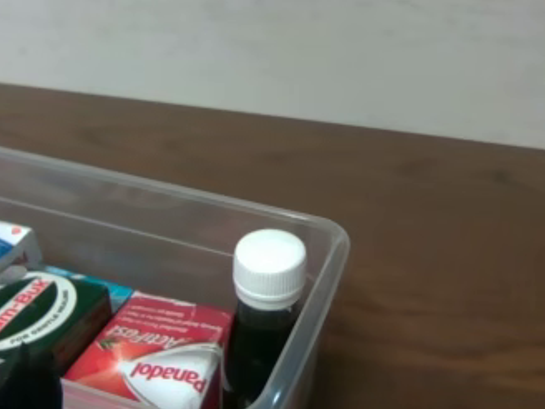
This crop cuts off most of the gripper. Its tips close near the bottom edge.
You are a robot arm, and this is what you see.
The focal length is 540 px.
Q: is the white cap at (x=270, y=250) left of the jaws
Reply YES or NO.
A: YES.
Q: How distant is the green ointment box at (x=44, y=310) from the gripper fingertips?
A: Roughly 216 millimeters.
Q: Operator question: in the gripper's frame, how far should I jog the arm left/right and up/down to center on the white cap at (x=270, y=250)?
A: Left by 23 millimeters and down by 38 millimeters.
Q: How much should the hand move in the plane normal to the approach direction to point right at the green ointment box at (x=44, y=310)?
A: Left by 138 millimeters and down by 87 millimeters.
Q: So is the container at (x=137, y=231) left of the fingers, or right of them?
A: Left.
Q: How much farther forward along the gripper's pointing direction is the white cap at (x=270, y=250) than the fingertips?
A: Roughly 116 millimeters.
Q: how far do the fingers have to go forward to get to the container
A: Roughly 201 millimeters.
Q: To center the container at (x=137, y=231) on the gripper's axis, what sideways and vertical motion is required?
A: Left by 110 millimeters and down by 75 millimeters.
